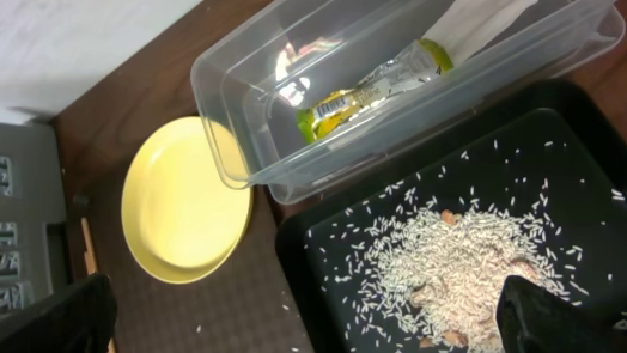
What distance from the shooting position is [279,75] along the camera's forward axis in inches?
15.62

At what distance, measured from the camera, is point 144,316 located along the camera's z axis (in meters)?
0.450

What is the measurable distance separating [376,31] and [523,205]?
0.208 m

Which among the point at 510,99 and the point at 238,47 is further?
the point at 238,47

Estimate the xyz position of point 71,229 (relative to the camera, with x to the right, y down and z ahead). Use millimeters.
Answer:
(-335, 73, 525)

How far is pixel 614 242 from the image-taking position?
28.3 centimetres

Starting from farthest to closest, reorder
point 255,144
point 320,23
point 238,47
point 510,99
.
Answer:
point 255,144, point 320,23, point 238,47, point 510,99

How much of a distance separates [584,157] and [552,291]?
0.104 metres

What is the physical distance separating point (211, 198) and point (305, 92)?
157 mm

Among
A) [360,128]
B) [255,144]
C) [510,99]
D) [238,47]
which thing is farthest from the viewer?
[255,144]

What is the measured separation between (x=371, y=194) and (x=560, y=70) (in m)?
0.183

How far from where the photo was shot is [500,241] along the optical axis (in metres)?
0.310

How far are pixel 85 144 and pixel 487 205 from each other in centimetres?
52.0

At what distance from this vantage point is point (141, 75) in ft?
1.675

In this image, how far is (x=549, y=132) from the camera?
30.8 cm

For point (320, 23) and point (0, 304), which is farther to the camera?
point (0, 304)

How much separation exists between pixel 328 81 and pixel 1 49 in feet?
1.288

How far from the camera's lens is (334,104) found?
0.331 m

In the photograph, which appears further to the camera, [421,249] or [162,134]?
[162,134]

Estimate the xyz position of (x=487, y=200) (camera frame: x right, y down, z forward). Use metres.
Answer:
(0.141, 0.019, 0.319)

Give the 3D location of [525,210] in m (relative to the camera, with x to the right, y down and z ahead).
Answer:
(0.165, 0.026, 0.307)

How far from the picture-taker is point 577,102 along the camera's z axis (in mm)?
287

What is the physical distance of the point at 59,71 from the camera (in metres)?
0.504
